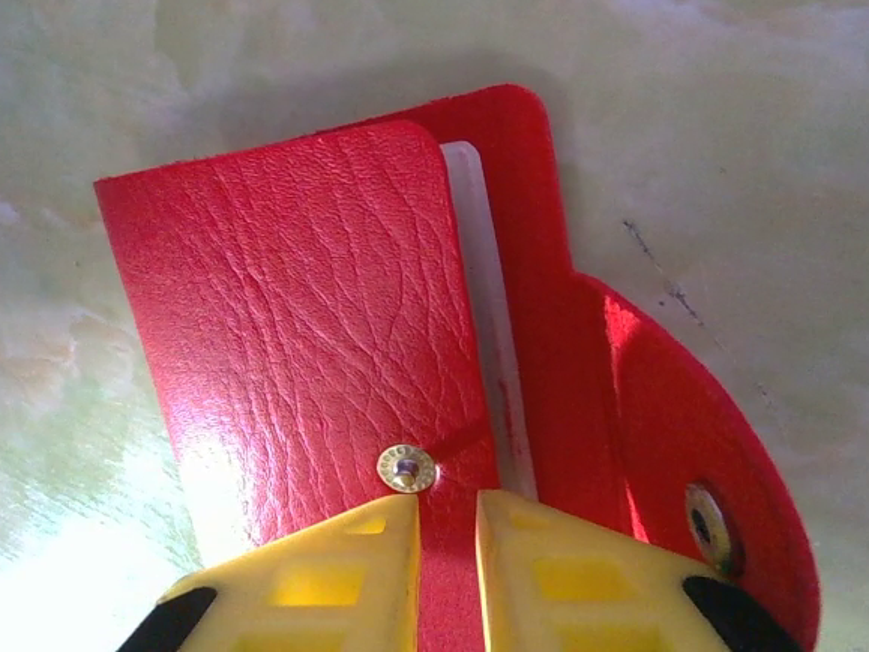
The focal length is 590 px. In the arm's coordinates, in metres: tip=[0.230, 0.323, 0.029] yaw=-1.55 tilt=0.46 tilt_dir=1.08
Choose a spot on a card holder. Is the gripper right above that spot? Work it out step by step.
Card holder: at (299, 322)
Where the gripper would land: (450, 518)
Offset right in the image ≈ -0.024 m
Offset up in the image ≈ 0.032 m
Image right, in the arm's axes = (cos(yaw), sin(yaw)) = (cos(-1.55), sin(-1.55)) = (0.021, -1.000)
Image up, in the arm's axes = (-sin(yaw), cos(yaw)) = (1.000, 0.021)
Move = offset right × image right + offset up × image up = -0.024 × (0.021, -1.000) + 0.032 × (1.000, 0.021) = (0.031, 0.025) m
Target = tip + move = (0.230, 0.323) + (0.031, 0.025) = (0.261, 0.348) m
Length of the move = √(0.031² + 0.025²) = 0.040 m
Lined up (within 0.02 m)? 0.040 ≥ 0.02, so no
